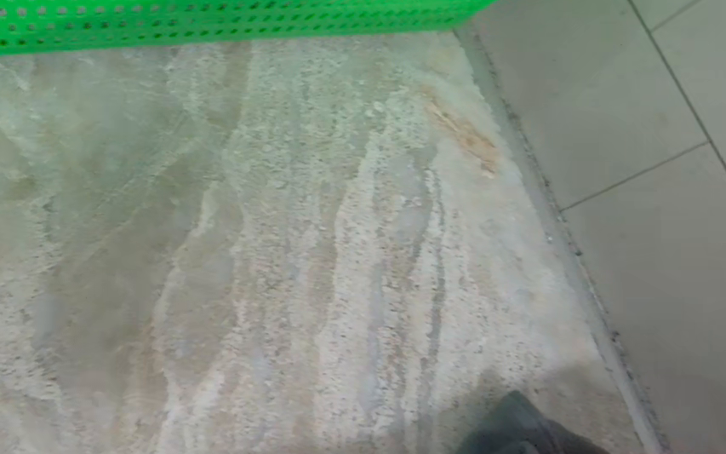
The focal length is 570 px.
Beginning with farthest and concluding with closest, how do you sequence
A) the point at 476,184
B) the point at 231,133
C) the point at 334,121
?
the point at 476,184
the point at 334,121
the point at 231,133

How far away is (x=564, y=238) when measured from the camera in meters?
0.362

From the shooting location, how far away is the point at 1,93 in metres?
0.209

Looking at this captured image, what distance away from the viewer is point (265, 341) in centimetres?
23.8

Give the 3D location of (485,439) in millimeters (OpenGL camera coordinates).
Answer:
(45, -80, -263)

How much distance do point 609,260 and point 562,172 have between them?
0.049m

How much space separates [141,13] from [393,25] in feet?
0.472

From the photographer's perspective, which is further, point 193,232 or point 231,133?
point 231,133

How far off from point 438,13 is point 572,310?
0.499 feet

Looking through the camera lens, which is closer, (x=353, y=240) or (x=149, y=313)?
(x=149, y=313)

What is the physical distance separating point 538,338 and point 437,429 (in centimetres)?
7.3

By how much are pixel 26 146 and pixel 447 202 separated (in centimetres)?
20.3

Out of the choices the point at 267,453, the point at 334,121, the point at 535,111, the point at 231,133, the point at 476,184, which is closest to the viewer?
the point at 267,453

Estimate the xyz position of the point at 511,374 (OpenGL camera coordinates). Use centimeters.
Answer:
(6.1, -6.1, -29.3)

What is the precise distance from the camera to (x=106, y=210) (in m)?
0.219

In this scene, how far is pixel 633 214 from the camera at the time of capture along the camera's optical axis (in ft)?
1.127

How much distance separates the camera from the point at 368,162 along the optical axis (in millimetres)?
293

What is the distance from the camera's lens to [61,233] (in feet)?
0.677

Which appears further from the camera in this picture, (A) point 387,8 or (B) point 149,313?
(A) point 387,8

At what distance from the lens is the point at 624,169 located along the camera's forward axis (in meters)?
0.342

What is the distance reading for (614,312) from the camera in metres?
0.355

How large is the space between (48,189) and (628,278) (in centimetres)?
29.4

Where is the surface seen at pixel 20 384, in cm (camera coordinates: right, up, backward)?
(-12.1, -5.4, -18.4)
